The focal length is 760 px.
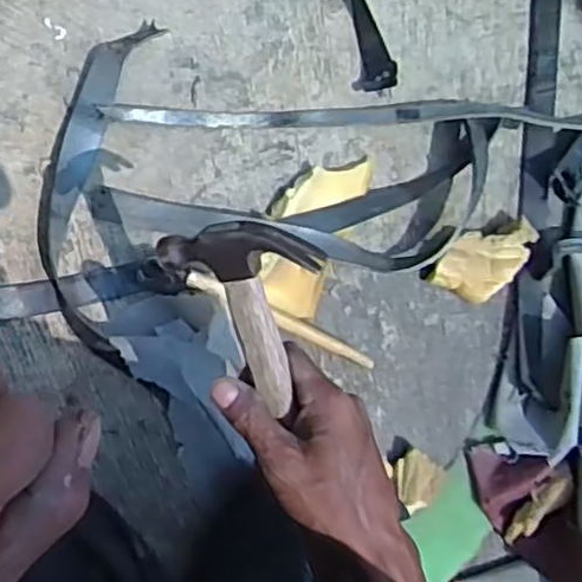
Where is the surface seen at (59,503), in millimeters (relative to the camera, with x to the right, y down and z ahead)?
(-73, 67, 240)

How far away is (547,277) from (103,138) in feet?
1.449

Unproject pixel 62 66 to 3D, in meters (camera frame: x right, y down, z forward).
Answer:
(-0.213, -0.209, 0.672)

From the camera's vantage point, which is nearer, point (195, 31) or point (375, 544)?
point (375, 544)

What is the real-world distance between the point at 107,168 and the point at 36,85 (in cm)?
10.2

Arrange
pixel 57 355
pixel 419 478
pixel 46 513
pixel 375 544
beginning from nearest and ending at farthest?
pixel 46 513 → pixel 375 544 → pixel 57 355 → pixel 419 478

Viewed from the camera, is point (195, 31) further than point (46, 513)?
Yes

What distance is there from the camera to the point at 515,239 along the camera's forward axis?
751mm

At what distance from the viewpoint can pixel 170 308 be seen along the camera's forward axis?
2.219ft

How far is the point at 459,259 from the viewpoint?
2.433 feet

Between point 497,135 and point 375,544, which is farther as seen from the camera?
point 497,135

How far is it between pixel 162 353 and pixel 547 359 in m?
0.351

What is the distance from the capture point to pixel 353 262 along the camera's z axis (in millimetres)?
699

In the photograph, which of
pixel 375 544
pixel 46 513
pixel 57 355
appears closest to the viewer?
pixel 46 513

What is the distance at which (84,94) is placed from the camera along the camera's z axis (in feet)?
2.162

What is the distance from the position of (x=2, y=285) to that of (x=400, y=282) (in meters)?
0.370

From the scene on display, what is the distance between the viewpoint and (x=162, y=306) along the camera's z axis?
0.676 metres

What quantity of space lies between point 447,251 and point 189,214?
0.246 m

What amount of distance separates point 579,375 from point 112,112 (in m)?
0.477

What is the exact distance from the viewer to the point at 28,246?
0.655 m

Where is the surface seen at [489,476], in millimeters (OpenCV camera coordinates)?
(178, 167, 746)

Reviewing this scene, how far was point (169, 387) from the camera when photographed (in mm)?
667

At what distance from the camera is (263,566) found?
26.27 inches
